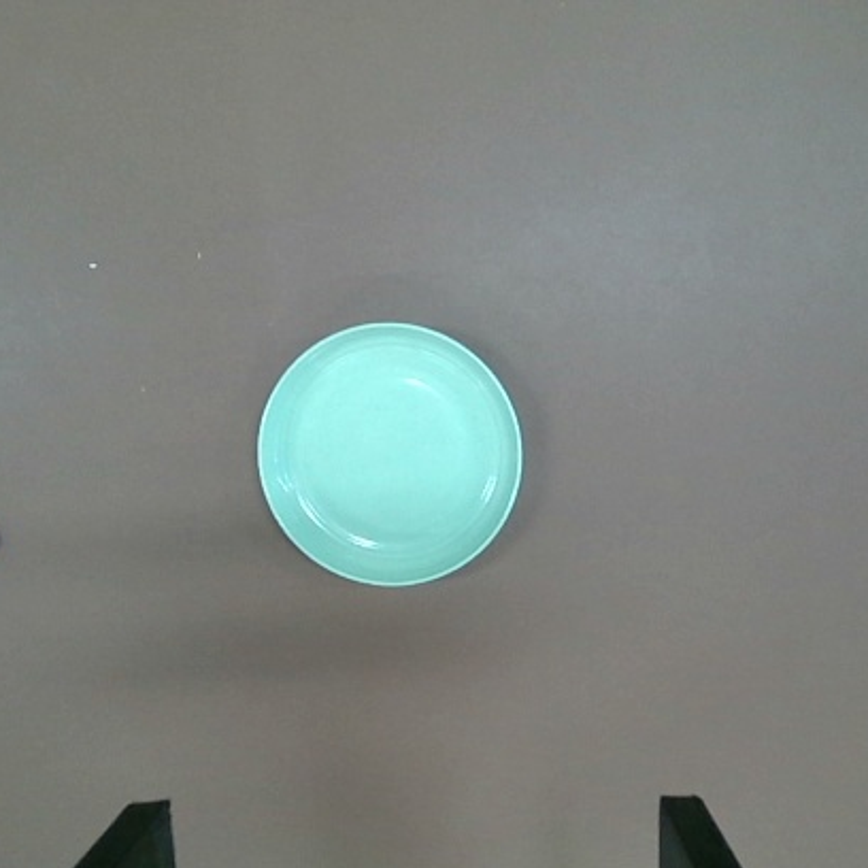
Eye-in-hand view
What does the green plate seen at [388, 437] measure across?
My estimate is 198 mm.
